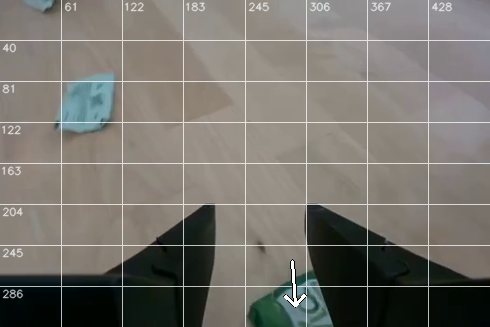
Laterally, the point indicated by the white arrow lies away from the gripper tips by 1.6 centimetres right.
